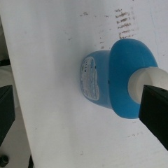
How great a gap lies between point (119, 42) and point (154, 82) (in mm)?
67

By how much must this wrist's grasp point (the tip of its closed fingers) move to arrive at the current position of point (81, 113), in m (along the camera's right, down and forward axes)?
(0.001, 0.054, 0.202)

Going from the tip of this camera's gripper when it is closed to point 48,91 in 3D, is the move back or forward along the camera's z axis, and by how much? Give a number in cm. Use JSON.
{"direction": "forward", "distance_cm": 18.4}

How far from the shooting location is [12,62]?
0.278 metres

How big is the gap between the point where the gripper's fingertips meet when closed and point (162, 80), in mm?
65

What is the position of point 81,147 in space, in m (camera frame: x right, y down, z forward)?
(-0.006, 0.132, 0.318)

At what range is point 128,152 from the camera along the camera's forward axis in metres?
0.343

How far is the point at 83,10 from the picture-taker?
0.303 m

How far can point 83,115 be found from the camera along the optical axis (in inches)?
12.41

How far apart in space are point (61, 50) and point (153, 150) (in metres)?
0.294

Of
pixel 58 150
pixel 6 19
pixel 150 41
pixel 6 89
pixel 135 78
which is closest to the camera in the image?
pixel 6 89

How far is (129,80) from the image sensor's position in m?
0.139

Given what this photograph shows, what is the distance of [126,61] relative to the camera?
149 millimetres

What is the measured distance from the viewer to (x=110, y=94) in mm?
155

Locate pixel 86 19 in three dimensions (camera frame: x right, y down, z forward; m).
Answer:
(0.004, -0.127, 0.305)

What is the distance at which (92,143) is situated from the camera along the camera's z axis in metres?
0.323

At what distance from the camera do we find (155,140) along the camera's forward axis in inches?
13.98

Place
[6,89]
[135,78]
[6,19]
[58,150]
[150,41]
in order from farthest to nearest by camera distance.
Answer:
[150,41] → [58,150] → [6,19] → [135,78] → [6,89]

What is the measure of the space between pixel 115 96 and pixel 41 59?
188 mm

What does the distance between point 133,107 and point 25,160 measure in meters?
0.920

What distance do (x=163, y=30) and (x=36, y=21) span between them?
0.262 m

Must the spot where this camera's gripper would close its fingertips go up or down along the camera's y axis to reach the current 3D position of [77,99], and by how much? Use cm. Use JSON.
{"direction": "down", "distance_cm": 2.4}

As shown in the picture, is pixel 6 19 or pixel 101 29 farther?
pixel 101 29

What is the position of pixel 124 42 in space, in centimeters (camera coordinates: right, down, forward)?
(4.1, -4.3, 16.5)

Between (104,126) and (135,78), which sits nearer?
(135,78)

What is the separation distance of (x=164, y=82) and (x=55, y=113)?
224 millimetres

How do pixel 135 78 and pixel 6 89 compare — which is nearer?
pixel 6 89
